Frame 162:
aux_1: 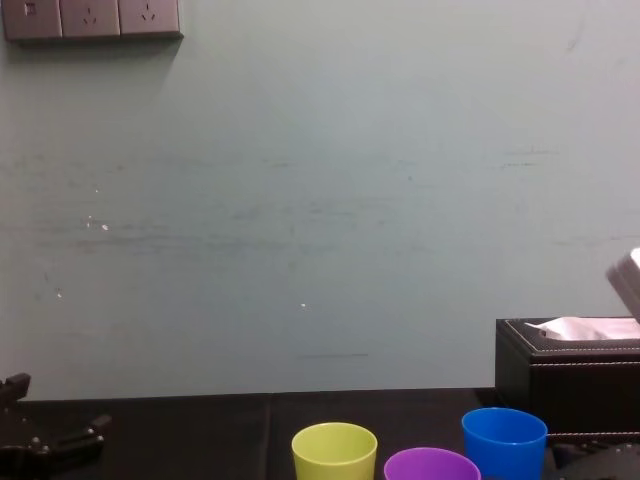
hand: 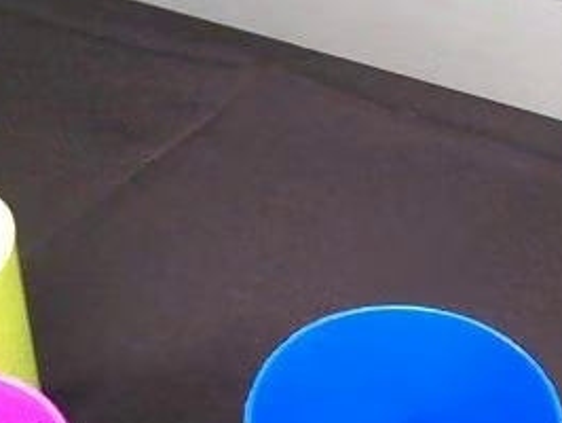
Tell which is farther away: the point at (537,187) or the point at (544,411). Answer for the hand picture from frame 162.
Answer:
the point at (537,187)
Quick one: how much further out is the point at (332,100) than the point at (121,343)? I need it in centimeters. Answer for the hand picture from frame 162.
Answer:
13.2 centimetres
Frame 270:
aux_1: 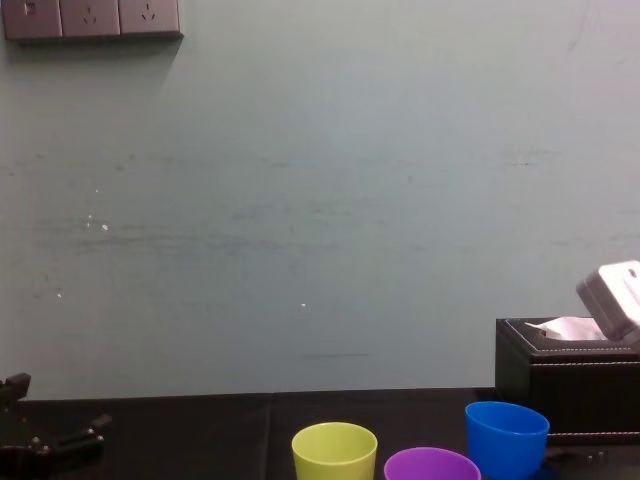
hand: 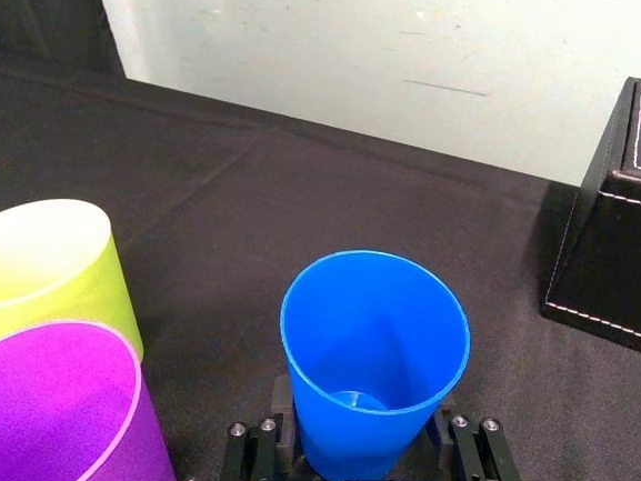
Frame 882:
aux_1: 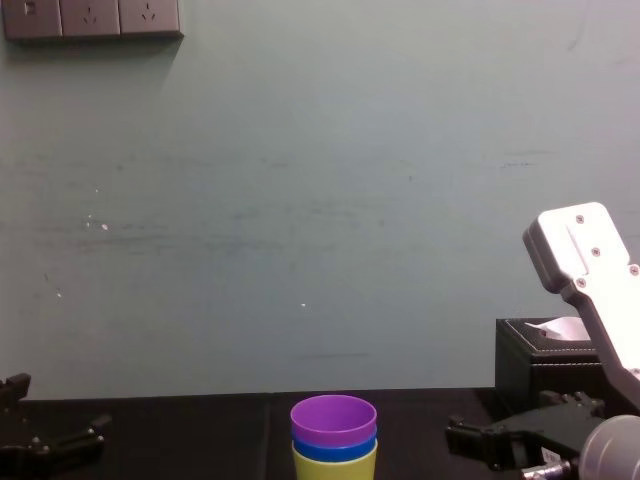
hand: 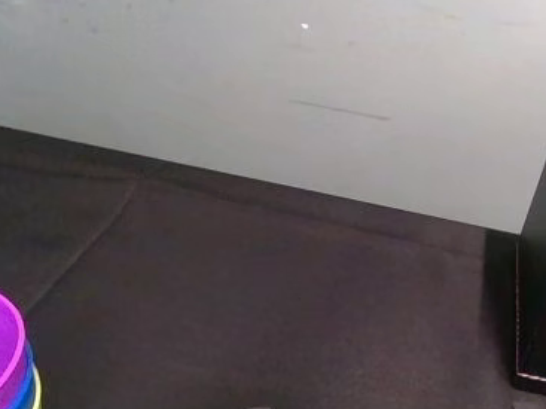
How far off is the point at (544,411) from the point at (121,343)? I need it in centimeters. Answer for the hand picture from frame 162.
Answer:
17.1 centimetres
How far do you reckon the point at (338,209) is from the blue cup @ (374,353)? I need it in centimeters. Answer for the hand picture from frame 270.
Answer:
16.2 centimetres
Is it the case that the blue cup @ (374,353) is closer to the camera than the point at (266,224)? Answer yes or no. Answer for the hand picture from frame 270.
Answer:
yes
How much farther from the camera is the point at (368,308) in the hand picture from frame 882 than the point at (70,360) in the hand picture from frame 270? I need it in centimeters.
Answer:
18.2 centimetres
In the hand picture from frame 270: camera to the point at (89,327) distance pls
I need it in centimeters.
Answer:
14.4 centimetres
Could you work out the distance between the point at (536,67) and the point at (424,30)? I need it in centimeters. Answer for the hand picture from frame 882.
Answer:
12.1 centimetres
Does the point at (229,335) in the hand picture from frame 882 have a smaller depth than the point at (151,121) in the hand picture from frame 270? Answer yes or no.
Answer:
yes
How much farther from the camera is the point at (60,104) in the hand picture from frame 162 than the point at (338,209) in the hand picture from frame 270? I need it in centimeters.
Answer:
11.1 centimetres
